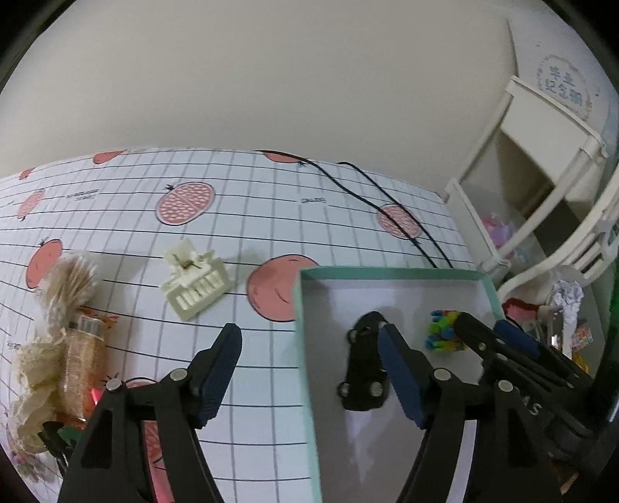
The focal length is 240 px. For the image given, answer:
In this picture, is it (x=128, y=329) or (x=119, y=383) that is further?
(x=128, y=329)

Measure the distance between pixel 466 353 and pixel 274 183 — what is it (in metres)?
0.289

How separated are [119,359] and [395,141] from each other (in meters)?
0.478

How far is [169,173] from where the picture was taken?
0.244m

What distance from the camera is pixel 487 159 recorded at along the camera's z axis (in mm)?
369

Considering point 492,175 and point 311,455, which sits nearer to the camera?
point 311,455

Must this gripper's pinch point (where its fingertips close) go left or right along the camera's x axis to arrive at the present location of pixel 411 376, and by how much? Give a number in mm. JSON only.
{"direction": "right", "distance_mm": 38}

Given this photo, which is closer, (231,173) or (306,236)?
(306,236)

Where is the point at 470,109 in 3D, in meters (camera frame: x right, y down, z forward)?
(0.290, -0.283, 0.281)

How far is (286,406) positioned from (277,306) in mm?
79

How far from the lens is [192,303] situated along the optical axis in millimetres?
160

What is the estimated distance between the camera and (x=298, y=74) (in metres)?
0.263

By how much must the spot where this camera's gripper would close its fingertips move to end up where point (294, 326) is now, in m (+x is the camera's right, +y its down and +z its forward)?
(-0.011, 0.012, 0.052)

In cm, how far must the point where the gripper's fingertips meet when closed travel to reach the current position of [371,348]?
5.4

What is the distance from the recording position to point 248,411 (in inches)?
5.50

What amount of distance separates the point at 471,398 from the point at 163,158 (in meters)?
0.380

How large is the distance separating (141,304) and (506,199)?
2.500 feet

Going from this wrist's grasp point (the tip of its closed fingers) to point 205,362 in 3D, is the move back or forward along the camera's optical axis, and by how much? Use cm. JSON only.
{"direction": "back", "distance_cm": 5.2}

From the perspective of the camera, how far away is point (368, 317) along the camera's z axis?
0.173 meters

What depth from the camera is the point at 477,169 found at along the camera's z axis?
0.394 m

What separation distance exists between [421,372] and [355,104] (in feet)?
1.231

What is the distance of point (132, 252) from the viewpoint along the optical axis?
0.180m

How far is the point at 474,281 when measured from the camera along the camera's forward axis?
0.230 meters

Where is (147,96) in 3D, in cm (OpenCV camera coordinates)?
(-26.0, -27.6, 24.2)

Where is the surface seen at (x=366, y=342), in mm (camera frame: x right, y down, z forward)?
(41, 54, 160)

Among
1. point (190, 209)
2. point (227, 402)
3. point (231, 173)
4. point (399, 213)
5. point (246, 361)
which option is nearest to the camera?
point (227, 402)

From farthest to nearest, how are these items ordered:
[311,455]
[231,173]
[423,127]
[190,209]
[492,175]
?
[492,175], [423,127], [231,173], [190,209], [311,455]
